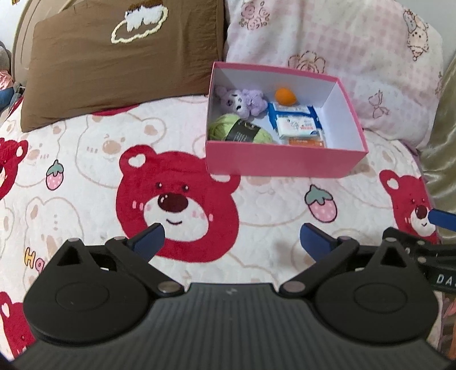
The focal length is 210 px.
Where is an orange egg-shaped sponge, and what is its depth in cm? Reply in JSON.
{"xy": [285, 98], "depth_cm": 43.6}
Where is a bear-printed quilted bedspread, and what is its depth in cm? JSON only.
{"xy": [92, 178], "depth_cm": 36.9}
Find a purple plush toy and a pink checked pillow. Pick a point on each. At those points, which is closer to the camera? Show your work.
Purple plush toy: pixel (244, 103), depth: about 42.8 cm
Pink checked pillow: pixel (387, 55), depth: about 33.8 cm
Comparison: 33.8 < 42.8
Answer: pink checked pillow
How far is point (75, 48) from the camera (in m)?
0.358
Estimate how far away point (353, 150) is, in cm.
30.9
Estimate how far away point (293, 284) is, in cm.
6.0
